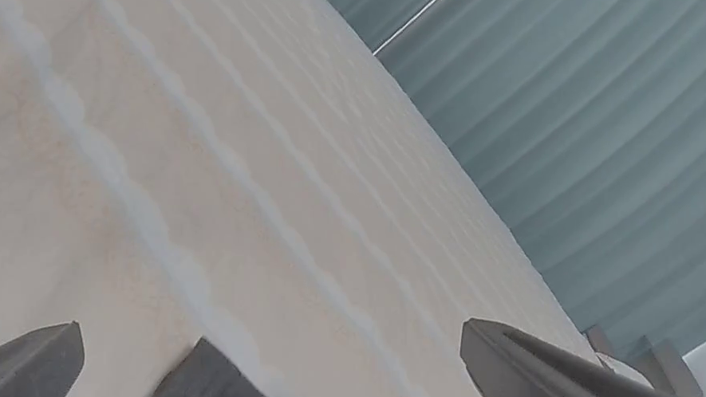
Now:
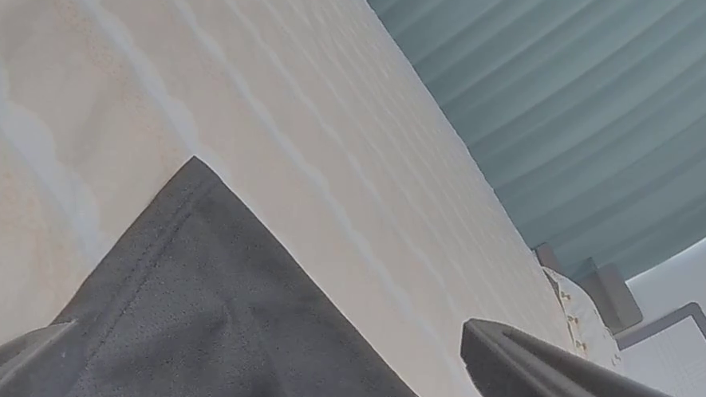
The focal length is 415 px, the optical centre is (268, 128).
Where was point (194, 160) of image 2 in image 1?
[203, 344]
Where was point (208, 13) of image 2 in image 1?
[229, 119]
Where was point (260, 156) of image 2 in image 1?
[294, 311]
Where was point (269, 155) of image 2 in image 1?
[305, 306]
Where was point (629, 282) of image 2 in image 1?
[687, 358]
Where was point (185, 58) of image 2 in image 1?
[197, 185]
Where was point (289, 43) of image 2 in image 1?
[325, 146]
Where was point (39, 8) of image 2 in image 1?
out of view
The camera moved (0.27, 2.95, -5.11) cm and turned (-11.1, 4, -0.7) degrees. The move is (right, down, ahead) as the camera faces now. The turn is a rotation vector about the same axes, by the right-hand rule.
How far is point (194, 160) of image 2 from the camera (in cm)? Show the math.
Same point in image 1: (203, 344)
Lens distortion: too large to triangulate
Estimated depth: about 18.5 cm
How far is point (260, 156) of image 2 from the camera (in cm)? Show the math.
Same point in image 1: (294, 311)
Lens distortion: too large to triangulate
Estimated depth: about 23.7 cm
